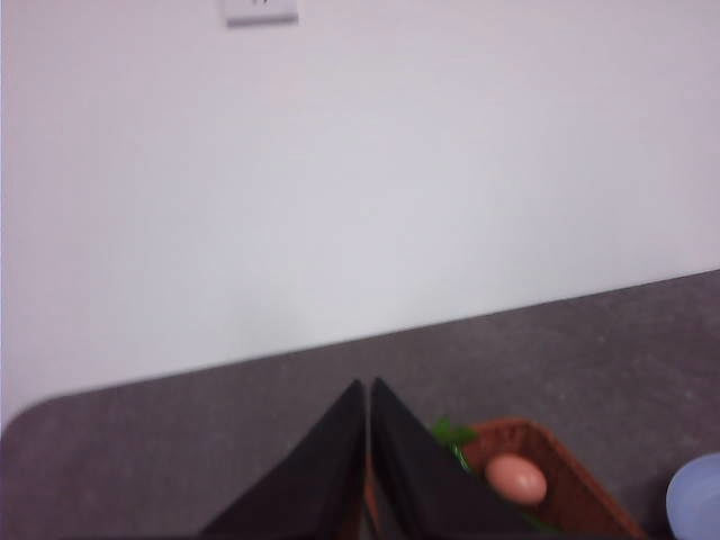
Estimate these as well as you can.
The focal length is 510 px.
Pixel [317, 428] has a depth from the camera of 9.6 cm.
Pixel [440, 149] sits 74.5 cm from the camera.
Going straight from pixel [527, 406] to pixel [440, 149] covers 37.6 cm.
Along the camera's viewing axis, pixel [633, 19] is 75.2 cm out.
